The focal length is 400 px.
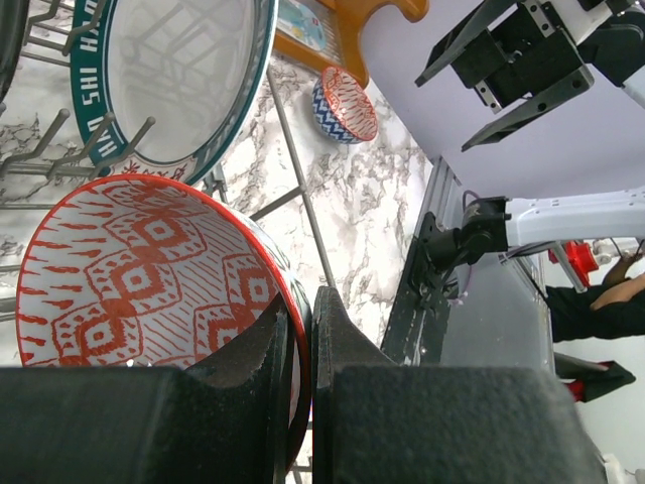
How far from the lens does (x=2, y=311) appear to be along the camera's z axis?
9.77 inches

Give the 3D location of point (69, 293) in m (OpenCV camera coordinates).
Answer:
(-0.103, 0.019, 0.157)

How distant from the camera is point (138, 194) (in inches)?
5.36

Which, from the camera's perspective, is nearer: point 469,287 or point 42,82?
point 42,82

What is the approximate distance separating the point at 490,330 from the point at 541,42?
552 mm

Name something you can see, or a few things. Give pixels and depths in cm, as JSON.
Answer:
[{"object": "red patterned bowl", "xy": [142, 273], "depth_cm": 17.0}, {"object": "dark-rimmed plate", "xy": [182, 82], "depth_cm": 24.7}]

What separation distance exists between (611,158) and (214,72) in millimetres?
823

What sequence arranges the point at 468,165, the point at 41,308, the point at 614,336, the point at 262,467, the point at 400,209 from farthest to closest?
the point at 614,336 → the point at 468,165 → the point at 400,209 → the point at 41,308 → the point at 262,467

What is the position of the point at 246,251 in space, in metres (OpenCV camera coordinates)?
(-0.032, 0.002, 0.157)

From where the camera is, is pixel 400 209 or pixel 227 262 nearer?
pixel 227 262

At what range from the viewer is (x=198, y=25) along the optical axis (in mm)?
236

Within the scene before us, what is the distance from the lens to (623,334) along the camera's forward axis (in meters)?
1.70

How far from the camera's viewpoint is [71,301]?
0.16 m

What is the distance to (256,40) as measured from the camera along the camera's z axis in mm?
197

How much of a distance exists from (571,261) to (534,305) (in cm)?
55.5

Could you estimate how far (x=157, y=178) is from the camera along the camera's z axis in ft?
0.41

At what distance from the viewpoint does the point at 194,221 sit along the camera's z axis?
153mm

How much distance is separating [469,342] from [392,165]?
34.2 cm
